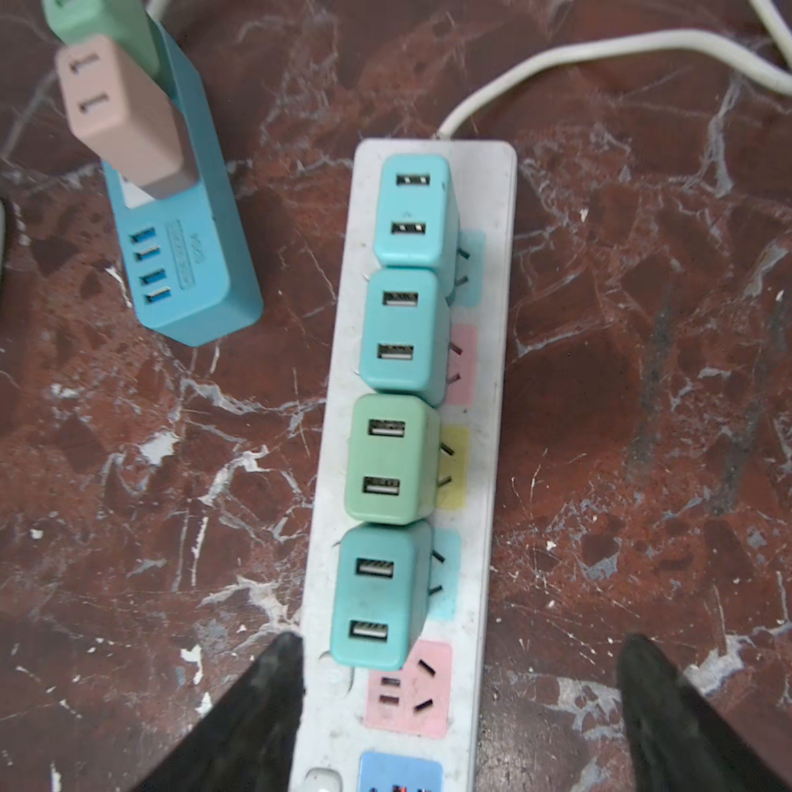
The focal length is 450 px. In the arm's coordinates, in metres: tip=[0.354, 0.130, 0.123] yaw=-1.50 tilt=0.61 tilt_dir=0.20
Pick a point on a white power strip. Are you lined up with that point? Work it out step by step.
White power strip: at (336, 738)
Where the gripper would land if it went straight down: (471, 560)
Offset right in the picture ≈ -0.056 m
Offset up in the picture ≈ -0.066 m
Picture right, in the arm's axes = (cos(yaw), sin(yaw)) = (cos(-1.50), sin(-1.50)) = (0.071, -0.997)
Picture up, in the arm's axes = (-sin(yaw), cos(yaw)) = (0.997, 0.071)
Move = offset right * picture right + offset up * picture up = -0.056 * (0.071, -0.997) + (-0.066) * (0.997, 0.071) = (-0.070, 0.051) m
Target = tip + move = (0.354, 0.130) + (-0.070, 0.051) = (0.284, 0.181) m
Distance to move = sqrt((-0.070)^2 + 0.051^2) = 0.087 m
Lined up (within 0.02 m)? 0.087 >= 0.02, so no
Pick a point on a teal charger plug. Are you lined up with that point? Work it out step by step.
Teal charger plug: at (385, 556)
Where the gripper would land if it went straight down: (471, 560)
Offset right in the picture ≈ -0.025 m
Offset up in the picture ≈ 0.010 m
Picture right, in the arm's axes = (cos(yaw), sin(yaw)) = (cos(-1.50), sin(-1.50)) = (0.071, -0.997)
Picture up, in the arm's axes = (-sin(yaw), cos(yaw)) = (0.997, 0.071)
Move = offset right * picture right + offset up * picture up = -0.025 * (0.071, -0.997) + 0.010 * (0.997, 0.071) = (0.008, 0.026) m
Target = tip + move = (0.354, 0.130) + (0.008, 0.026) = (0.362, 0.156) m
Distance to move = sqrt(0.008^2 + 0.026^2) = 0.027 m
Lined up (within 0.02 m)? 0.027 >= 0.02, so no
